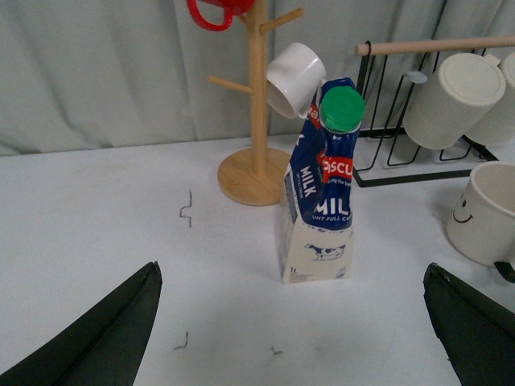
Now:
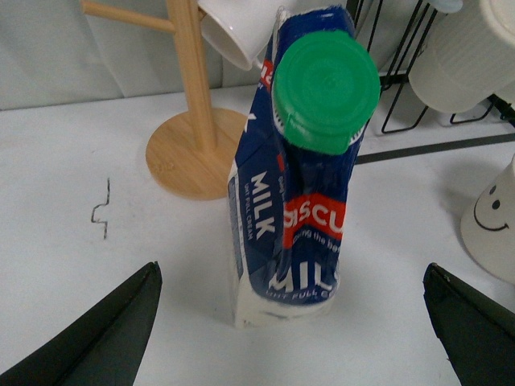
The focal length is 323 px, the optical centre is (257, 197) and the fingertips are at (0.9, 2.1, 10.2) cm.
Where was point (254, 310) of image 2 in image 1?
[302, 243]
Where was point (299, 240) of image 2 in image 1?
[331, 183]
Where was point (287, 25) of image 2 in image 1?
[325, 85]
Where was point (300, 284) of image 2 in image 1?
[331, 211]
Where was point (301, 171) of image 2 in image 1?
[332, 144]
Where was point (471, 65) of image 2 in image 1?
[440, 114]
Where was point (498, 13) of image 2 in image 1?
[450, 82]
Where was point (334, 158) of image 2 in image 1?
[346, 135]
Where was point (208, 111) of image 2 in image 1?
[265, 144]
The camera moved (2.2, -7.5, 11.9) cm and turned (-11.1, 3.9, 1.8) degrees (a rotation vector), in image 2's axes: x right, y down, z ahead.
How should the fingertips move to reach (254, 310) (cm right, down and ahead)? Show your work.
Same point in image 1: (302, 243)
Lens distortion: small
With the camera's turn undone = (302, 243) rotated by (11.1, -3.9, -1.8) degrees = (280, 179)
Disparity in y = 179 − 310 = -131 px
Pixels from centre = 179 − 197 = -18 px
Depth = (focal length × move down − pixels from centre × move ahead) / disparity = (323 × (-7.5) − (-18) × 11.9) / (-131) = (-2422.5 − (-214.2)) / (-131) = -2208.3 / (-131) = 16.9 cm
Right of the camera = (x − centre x) × depth / focal length = (254 − 257) × 16.9 / 323 = -0.2 cm
Down from the camera = (y − centre y) × depth / focal length = (310 − 197) × 16.9 / 323 = 5.9 cm
Offset = (right, down, depth) − fingertips = (-0.2, 5.9, 16.9) − (0.9, 2.1, 10.2) = (-1.1, 3.8, 6.7) cm
Would the fingertips close on that exact spot? no
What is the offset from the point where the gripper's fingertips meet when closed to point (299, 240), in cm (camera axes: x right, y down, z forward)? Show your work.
Same point in image 1: (331, 183)
Lens distortion: small
With the camera's turn undone = (331, 183) rotated by (11.1, -3.9, -1.8) degrees = (308, 118)
Disparity in y = 118 − 240 = -122 px
Pixels from centre = 118 − 197 = -79 px
Depth = (focal length × move down − pixels from centre × move ahead) / disparity = (323 × (-7.5) − (-79) × 11.9) / (-122) = (-2422.5 − (-940.1)) / (-122) = -1482.4 / (-122) = 12.2 cm
Right of the camera = (x − centre x) × depth / focal length = (299 − 257) × 12.2 / 323 = 1.6 cm
Down from the camera = (y − centre y) × depth / focal length = (240 − 197) × 12.2 / 323 = 1.6 cm
Offset = (right, down, depth) − fingertips = (1.6, 1.6, 12.2) − (0.9, 2.1, 10.2) = (0.7, -0.5, 2.0) cm
Would the fingertips close on that exact spot? no
